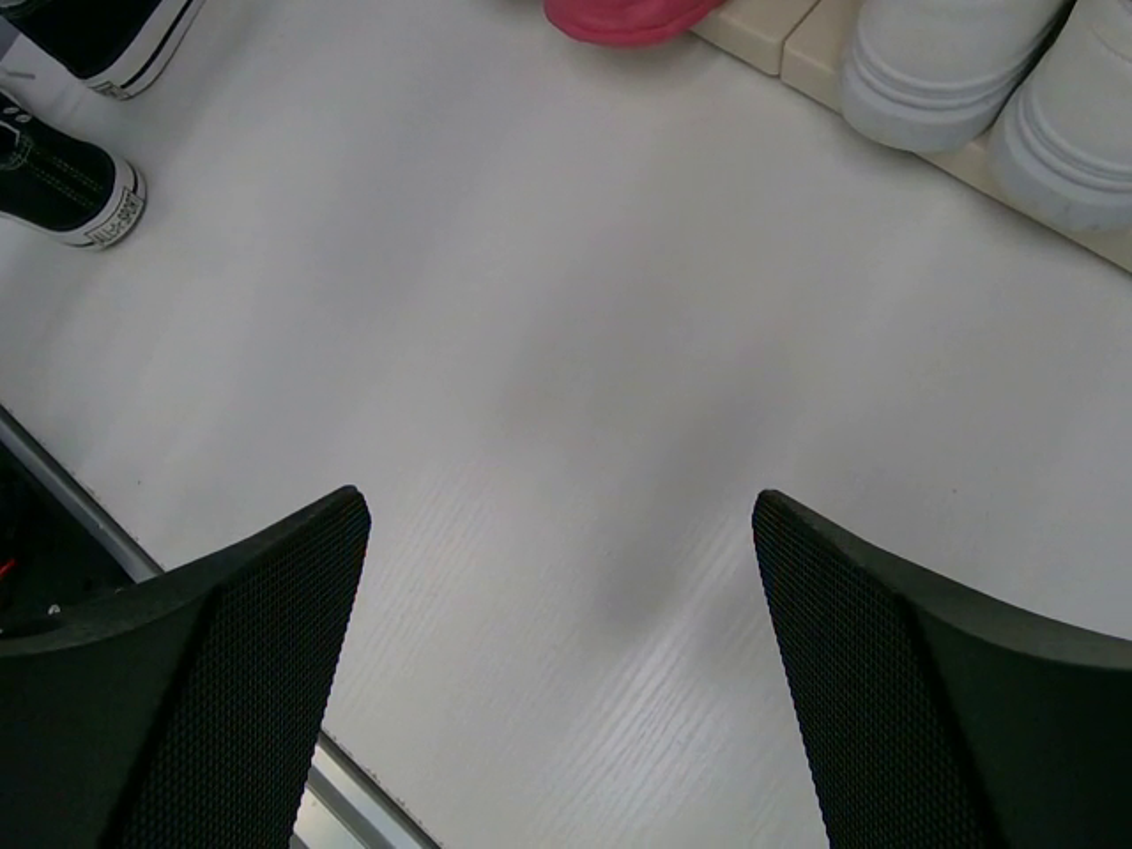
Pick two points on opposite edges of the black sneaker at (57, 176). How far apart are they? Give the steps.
Real size ≈ 6.1 cm
Edges: (30, 225), (78, 140)
Apparent size = √((78 − 30)² + (225 − 140)²) = 98 px
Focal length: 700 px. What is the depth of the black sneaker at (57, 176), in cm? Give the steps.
Depth = focal length × real size ÷ apparent size = 700 × 6.1 ÷ 98 = 43.6 cm
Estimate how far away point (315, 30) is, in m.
0.438
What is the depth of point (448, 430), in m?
0.352
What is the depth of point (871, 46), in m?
0.264
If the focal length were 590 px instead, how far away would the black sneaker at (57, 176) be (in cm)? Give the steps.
Depth = focal length × real size ÷ apparent size = 590 × 6.1 ÷ 98 = 36.7 cm
